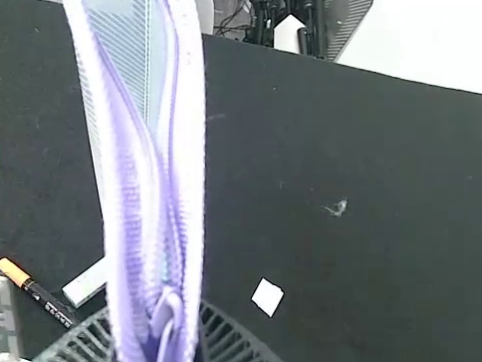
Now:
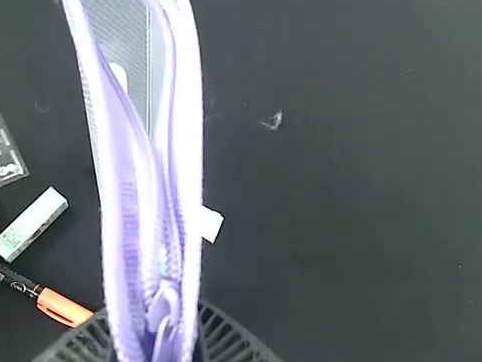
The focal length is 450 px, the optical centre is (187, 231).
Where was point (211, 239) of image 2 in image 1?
[269, 312]
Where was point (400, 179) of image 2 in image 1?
[459, 280]
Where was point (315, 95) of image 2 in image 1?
[378, 190]
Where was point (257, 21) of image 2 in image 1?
[327, 118]
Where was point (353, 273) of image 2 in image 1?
out of view
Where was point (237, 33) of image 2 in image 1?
[308, 126]
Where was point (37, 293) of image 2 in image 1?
hidden
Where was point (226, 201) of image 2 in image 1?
[287, 278]
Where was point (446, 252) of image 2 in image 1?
out of view
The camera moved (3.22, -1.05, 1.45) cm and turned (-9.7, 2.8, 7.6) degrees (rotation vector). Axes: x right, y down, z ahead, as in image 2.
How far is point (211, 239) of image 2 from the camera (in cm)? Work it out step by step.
Match in image 1: (269, 312)
Lens distortion: small
With the camera's turn undone = (269, 312) rotated by (9.7, -2.8, -7.6) degrees = (250, 225)
Parallax in x = 250 - 211 = 39 px
Pixels from centre = 250 - 187 = 63 px
Depth = (focal length · move right - pixels from centre · move ahead) / parallax = (450 · 3.22 - 63 · 1.45) / 39 = (1449 - 91.35) / 39 = 1357.65 / 39 = 34.8 cm
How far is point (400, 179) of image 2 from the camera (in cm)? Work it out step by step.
Match in image 1: (459, 280)
Lens distortion: small
With the camera's turn undone = (459, 280) rotated by (9.7, -2.8, -7.6) degrees = (429, 169)
Parallax in x = 429 - 400 = 29 px
Pixels from centre = 429 - 187 = 242 px
Depth = (focal length · move right - pixels from centre · move ahead) / parallax = (450 · 3.22 - 242 · 1.45) / 29 = (1449 - 350.9) / 29 = 1098.1 / 29 = 37.9 cm
